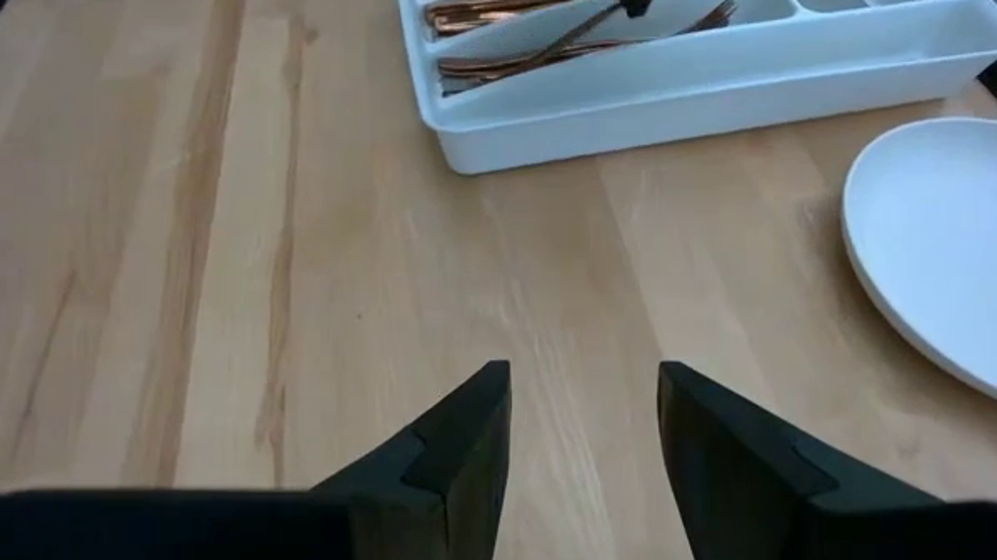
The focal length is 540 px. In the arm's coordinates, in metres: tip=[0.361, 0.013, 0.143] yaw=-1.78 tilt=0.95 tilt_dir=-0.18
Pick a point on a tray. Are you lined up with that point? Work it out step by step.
Tray: pixel (701, 67)
Where the gripper would land if it went straight down: (573, 518)
Error right in the image ≈ 0.094 m
Error up in the image ≈ 0.274 m
Image right, in the arm's axes = (cos(yaw), sin(yaw)) = (cos(-1.78), sin(-1.78)) = (-0.208, -0.978)
Image up, in the arm's axes = (-sin(yaw), cos(yaw)) = (0.978, -0.208)
Move = error right × image right + error up × image up = 0.094 × (-0.208, -0.978) + 0.274 × (0.978, -0.208) = (0.248, -0.149) m
New position = tip + move = (0.361, 0.013) + (0.248, -0.149) = (0.609, -0.136) m
Length of the move = √(0.248² + (-0.149)²) = 0.289 m
Lined up (within 0.02 m)? 0.289 ≥ 0.02, so no
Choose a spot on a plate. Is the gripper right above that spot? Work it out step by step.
Plate: pixel (966, 249)
Where the gripper would land if it went straight down: (573, 518)
Error right in the image ≈ 0.228 m
Error up in the image ≈ 0.141 m
Image right, in the arm's axes = (cos(yaw), sin(yaw)) = (cos(-1.78), sin(-1.78)) = (-0.208, -0.978)
Image up, in the arm's axes = (-sin(yaw), cos(yaw)) = (0.978, -0.208)
Move = error right × image right + error up × image up = 0.228 × (-0.208, -0.978) + 0.141 × (0.978, -0.208) = (0.090, -0.252) m
New position = tip + move = (0.361, 0.013) + (0.090, -0.252) = (0.451, -0.239) m
Length of the move = √(0.090² + (-0.252)²) = 0.268 m
Lined up (within 0.02 m)? 0.268 ≥ 0.02, so no
